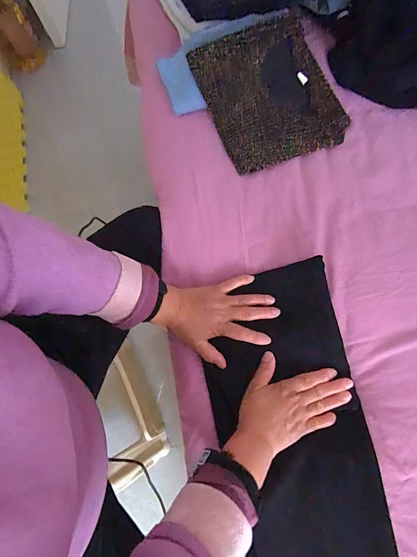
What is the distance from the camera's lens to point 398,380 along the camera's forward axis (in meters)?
0.438

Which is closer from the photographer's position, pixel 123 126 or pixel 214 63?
pixel 214 63

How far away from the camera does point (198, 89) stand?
1.769 ft

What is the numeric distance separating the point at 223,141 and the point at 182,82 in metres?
0.134

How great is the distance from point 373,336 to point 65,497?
427mm

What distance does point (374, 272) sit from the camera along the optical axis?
1.554 ft

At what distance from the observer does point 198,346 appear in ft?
1.509

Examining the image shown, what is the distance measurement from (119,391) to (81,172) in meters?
1.136

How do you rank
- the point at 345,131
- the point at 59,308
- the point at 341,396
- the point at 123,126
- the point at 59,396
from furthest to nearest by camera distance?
1. the point at 123,126
2. the point at 345,131
3. the point at 341,396
4. the point at 59,308
5. the point at 59,396

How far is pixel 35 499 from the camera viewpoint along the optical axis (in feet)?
0.714

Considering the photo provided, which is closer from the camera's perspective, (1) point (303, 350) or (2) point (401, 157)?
(1) point (303, 350)

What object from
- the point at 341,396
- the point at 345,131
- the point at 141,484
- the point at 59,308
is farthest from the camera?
the point at 141,484

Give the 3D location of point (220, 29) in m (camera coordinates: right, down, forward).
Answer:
(0.020, -0.431, 0.529)

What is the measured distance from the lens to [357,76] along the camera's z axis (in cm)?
56.5

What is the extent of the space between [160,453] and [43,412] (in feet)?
2.353

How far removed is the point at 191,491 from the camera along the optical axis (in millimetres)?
322

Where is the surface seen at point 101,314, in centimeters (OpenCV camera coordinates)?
(-13.6, 4.5, 38.6)

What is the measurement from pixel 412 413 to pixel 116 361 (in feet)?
2.369

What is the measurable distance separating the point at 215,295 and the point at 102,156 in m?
1.269

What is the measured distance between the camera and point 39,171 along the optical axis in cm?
152.6

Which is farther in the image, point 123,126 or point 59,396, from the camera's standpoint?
point 123,126

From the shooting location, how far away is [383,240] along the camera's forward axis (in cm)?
48.6

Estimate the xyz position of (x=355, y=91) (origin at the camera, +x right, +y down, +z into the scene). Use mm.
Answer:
(273, -348, 568)
